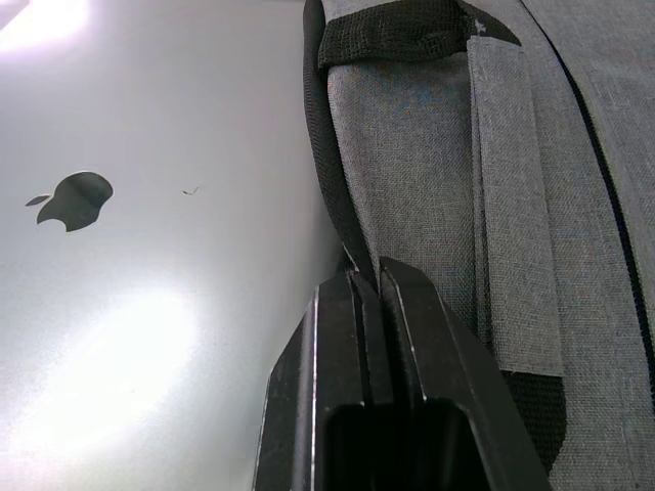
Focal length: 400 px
In terms of depth, which comes first from the camera: the spot at 576,471 or the spot at 631,163?

the spot at 576,471

Which is at less depth: the spot at 626,381 or the spot at 27,276?

the spot at 626,381

So how far away from us is the spot at 32,294 in this picture?

0.111 m

What is the direct line distance between the spot at 211,390 and the spot at 27,276?

0.065 m

Checking: how far is the spot at 211,390 from my camera right now?

0.095 m

What's the distance to the spot at 507,236 from the camera position?

0.095 m

If you stretched a string from the spot at 631,163 straight to the spot at 626,381, how long would it be?

0.068 m

